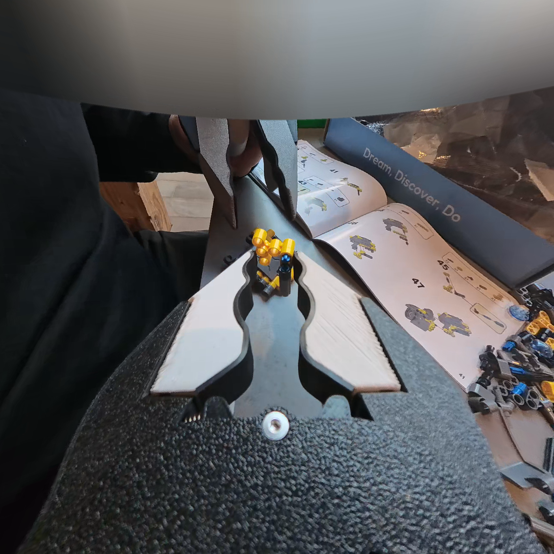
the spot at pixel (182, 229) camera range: 118.7 cm
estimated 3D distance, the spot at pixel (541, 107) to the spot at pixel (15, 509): 57.4 cm
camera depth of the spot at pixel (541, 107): 26.4 cm
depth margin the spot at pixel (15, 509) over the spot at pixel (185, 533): 9.7 cm
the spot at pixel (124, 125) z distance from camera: 26.4 cm
